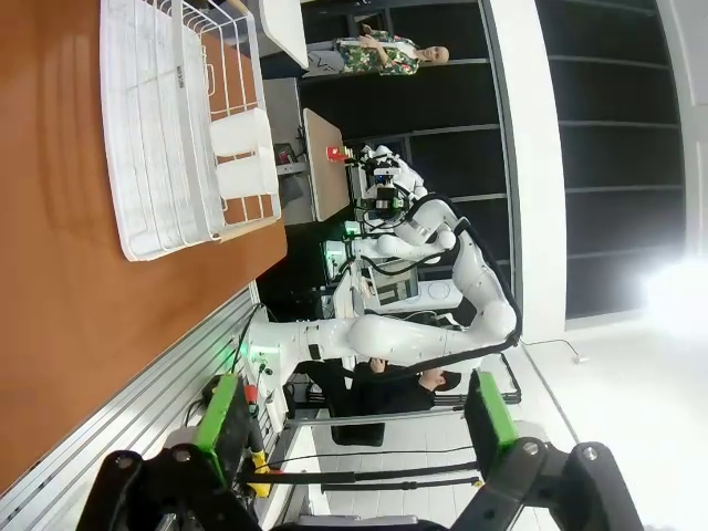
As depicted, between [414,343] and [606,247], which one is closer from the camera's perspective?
[414,343]

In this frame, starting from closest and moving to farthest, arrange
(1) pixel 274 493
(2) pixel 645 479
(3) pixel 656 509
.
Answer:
(1) pixel 274 493, (3) pixel 656 509, (2) pixel 645 479

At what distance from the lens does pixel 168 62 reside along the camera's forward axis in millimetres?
585

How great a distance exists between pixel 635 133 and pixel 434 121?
2527 mm

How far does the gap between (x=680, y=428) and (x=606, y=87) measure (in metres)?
3.711

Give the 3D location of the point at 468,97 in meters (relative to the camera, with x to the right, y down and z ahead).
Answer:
(1.292, -1.954, 4.092)

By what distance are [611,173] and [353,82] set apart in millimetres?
3214

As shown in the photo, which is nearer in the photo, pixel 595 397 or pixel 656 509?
pixel 656 509

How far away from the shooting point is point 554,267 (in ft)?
13.950

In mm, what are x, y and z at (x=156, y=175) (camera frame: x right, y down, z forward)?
(-308, -152, 565)

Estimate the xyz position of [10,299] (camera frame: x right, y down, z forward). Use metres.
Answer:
(-0.333, 0.026, 0.287)

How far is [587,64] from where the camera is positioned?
11.964 feet

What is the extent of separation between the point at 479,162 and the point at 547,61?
4.749ft

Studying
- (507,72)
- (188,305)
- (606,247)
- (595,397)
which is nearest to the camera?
(188,305)

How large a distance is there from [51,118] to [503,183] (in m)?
4.548

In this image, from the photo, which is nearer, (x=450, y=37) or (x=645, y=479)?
(x=645, y=479)

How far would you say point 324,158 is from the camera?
7.305ft

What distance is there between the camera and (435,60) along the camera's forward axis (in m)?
2.846

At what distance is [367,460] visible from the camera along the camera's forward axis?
2888 millimetres

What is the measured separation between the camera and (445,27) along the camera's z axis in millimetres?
3955

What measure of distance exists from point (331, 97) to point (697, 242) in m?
4.855

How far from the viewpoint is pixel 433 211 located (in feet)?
3.785

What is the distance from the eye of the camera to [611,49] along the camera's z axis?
352.6 centimetres
